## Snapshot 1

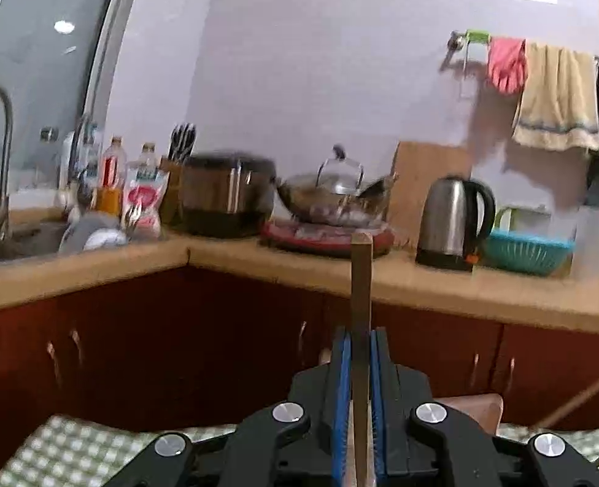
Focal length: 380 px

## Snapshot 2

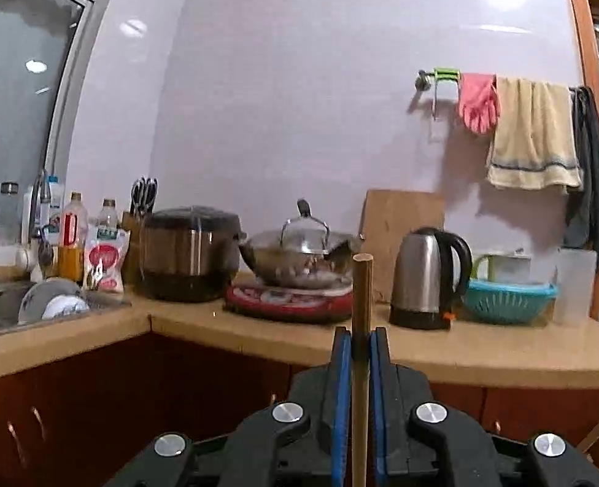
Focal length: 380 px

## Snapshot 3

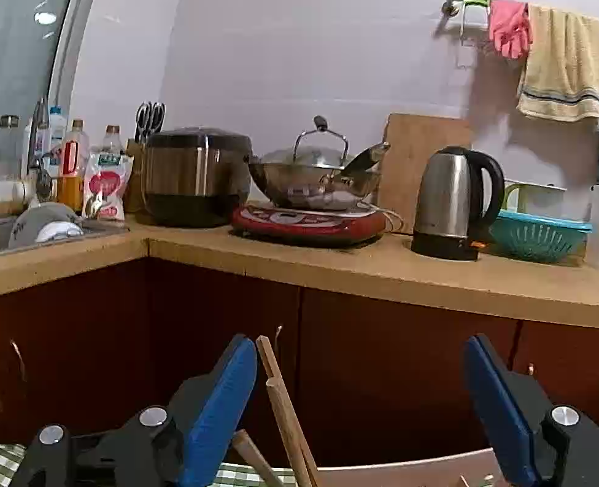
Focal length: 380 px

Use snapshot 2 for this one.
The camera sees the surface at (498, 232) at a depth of 107.0 cm.
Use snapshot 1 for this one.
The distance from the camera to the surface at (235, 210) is 101.7 cm.
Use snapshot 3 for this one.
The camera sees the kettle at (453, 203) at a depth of 71.4 cm.
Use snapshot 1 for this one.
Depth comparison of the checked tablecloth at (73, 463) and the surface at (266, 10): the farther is the surface at (266, 10).
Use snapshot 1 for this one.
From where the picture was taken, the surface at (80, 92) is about 123.5 cm away.
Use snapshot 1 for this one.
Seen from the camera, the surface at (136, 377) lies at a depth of 75.9 cm.
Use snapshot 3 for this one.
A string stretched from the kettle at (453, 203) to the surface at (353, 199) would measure 23.0 cm.
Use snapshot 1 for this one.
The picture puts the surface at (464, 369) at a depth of 66.6 cm.
